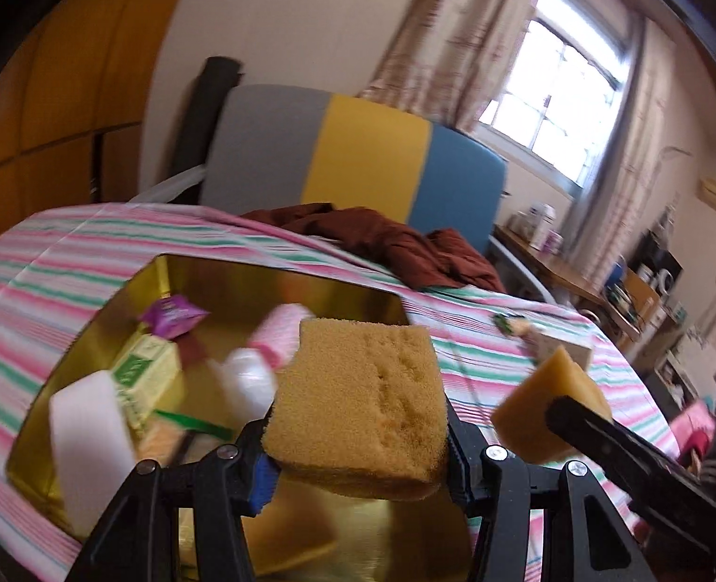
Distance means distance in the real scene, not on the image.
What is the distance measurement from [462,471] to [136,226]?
0.564 meters

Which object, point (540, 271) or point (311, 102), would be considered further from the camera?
point (540, 271)

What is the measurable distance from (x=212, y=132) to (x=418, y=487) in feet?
3.898

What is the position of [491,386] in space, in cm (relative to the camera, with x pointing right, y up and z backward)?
(16.0, -11.2, -30.8)

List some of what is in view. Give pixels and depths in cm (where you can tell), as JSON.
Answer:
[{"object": "gold tin box", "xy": [315, 291], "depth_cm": 30.2}, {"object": "white block", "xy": [91, 428]}, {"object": "pink roll", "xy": [284, 331], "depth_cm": 24.3}, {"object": "striped tablecloth", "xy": [527, 338], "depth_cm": 45.6}, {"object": "green-labelled packet", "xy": [147, 371], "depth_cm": 16.1}, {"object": "yellow sponge", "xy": [362, 404], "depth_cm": 8.8}]

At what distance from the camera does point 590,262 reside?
4.227 feet

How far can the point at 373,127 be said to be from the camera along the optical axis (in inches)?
35.42

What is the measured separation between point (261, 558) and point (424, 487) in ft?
0.415

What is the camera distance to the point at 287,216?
26.91 inches

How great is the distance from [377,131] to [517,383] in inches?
35.56

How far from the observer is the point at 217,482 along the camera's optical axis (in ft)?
0.187

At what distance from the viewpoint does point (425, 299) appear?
0.441m

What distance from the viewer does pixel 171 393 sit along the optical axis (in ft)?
0.605

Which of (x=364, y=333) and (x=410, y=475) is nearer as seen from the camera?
(x=410, y=475)

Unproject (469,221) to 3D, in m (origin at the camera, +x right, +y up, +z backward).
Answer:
(0.430, 0.278, -1.054)

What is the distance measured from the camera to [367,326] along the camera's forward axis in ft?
0.379

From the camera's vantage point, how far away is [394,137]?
918 mm

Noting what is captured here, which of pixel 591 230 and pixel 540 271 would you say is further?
pixel 591 230
